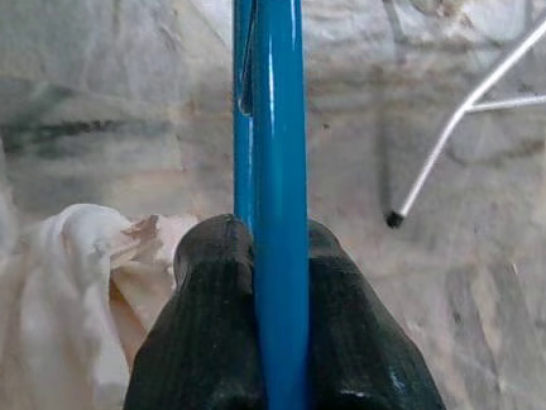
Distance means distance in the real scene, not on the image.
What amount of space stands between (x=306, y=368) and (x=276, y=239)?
0.052 ft

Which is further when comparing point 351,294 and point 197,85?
point 197,85

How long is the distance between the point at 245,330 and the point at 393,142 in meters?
0.987

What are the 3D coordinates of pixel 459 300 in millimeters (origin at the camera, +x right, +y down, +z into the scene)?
(372, 193, 1066)

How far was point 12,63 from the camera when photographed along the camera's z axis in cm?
71.6

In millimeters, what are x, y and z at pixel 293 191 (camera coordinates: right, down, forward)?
(3, -2, 66)

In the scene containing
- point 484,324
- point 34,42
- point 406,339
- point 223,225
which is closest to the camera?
point 406,339

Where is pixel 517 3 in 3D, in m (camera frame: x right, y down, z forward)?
(0.515, -0.426, 1.165)

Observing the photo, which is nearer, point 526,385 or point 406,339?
point 406,339

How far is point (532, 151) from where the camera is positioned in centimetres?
117.2

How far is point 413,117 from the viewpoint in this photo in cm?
103.4

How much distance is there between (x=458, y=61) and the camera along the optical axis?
1088 millimetres

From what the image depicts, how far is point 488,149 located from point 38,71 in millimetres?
879

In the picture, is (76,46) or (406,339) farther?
(76,46)

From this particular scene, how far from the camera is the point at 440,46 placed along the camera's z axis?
1.070 meters

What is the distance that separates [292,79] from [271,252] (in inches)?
0.97

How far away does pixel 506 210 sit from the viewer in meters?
1.131

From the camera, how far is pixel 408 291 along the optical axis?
101.2cm

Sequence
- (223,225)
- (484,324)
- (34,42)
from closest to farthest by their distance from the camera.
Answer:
(223,225) → (34,42) → (484,324)

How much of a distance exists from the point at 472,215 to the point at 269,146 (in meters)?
1.098

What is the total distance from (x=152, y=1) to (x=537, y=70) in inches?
33.36

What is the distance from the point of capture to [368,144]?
0.985 metres

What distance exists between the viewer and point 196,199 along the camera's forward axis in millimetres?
829
